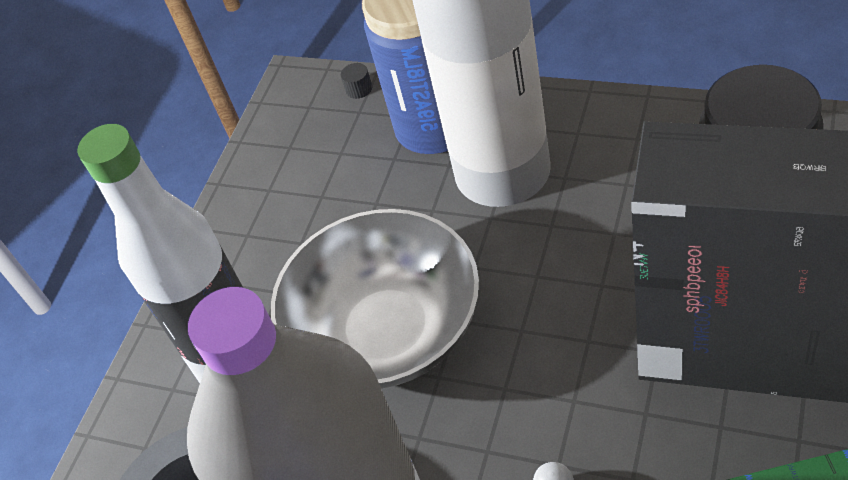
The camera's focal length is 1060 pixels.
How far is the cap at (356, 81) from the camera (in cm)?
90.9
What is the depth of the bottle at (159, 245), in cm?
64.5
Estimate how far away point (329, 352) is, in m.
0.449
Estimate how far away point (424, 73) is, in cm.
78.6
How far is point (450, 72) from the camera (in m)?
0.714
